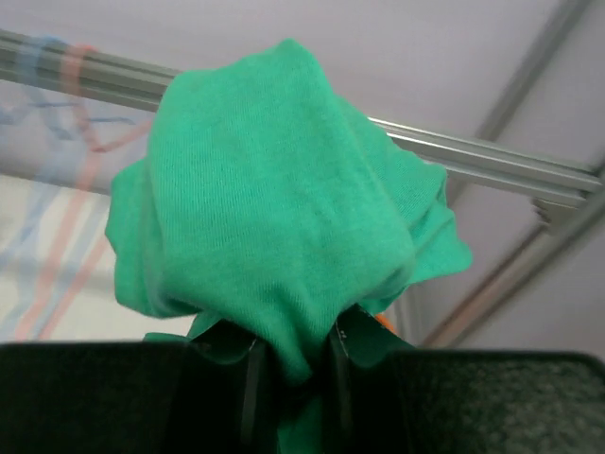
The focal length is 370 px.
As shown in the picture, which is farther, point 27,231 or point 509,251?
point 27,231

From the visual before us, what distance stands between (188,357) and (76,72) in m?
0.355

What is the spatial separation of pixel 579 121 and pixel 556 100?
7.2 cm

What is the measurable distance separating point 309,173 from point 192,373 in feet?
0.214

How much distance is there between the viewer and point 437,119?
27.62 inches

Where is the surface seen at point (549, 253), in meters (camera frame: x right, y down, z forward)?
(0.261, 0.023, 0.387)

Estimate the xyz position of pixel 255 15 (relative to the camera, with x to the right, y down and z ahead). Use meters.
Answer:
(-0.078, -0.352, 0.595)

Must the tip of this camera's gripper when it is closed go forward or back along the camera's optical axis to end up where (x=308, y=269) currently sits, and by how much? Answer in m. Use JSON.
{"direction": "back", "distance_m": 0.062}

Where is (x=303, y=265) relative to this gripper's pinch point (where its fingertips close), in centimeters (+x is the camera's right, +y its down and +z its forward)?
(0.1, -1.0, -6.2)

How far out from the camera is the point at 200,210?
88 mm

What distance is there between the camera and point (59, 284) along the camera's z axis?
27.63 inches

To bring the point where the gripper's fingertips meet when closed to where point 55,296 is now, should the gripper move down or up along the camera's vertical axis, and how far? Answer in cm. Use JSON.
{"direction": "down", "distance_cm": 10.3}

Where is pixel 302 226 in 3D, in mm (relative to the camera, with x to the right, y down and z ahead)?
(0, -1, 91)

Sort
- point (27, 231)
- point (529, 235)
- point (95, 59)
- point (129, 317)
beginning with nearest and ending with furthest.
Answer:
1. point (95, 59)
2. point (529, 235)
3. point (129, 317)
4. point (27, 231)

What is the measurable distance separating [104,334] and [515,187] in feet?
2.221

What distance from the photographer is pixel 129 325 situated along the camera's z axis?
676 millimetres

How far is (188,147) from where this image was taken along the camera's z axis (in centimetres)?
9.6

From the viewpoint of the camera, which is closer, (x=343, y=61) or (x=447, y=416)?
(x=447, y=416)

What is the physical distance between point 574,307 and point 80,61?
575 millimetres

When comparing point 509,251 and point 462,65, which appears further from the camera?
point 462,65

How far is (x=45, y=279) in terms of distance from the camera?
70.3 cm

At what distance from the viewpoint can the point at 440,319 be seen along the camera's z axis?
2.478ft

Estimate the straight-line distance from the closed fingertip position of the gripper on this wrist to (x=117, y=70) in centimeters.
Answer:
26.9

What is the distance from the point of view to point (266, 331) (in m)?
0.080

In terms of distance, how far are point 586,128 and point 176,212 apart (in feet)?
1.939

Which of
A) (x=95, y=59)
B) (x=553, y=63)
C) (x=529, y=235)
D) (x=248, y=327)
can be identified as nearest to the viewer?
(x=248, y=327)

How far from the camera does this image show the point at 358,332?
0.082 metres
